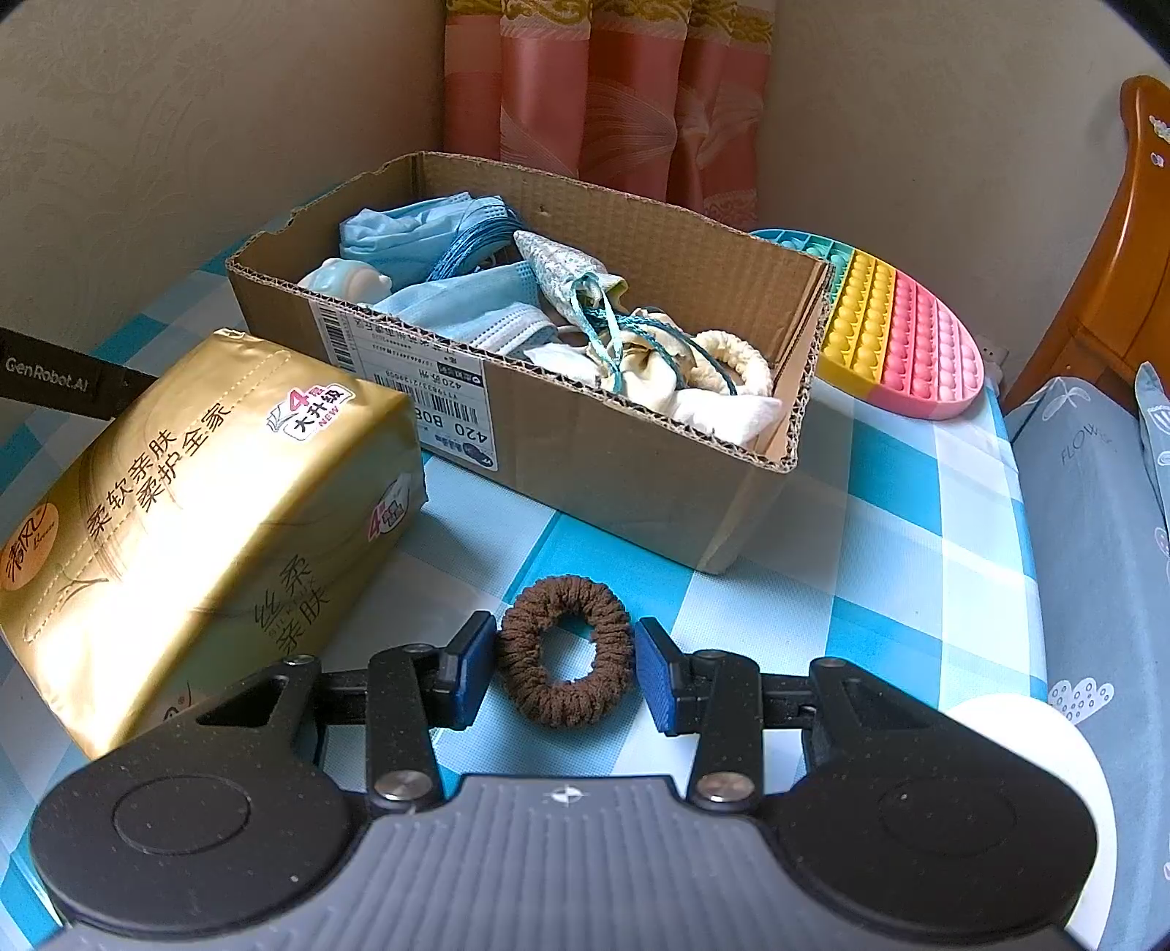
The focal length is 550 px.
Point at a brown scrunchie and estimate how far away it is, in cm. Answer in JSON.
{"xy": [583, 701], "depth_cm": 13.6}
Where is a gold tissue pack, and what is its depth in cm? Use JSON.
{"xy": [217, 532], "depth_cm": 11.3}
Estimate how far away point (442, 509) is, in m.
0.20
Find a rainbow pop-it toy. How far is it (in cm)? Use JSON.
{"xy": [896, 348], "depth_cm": 28.5}
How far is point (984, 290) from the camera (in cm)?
75.0
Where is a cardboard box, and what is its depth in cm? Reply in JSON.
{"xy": [688, 497], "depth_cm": 16.1}
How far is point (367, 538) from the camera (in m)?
0.16
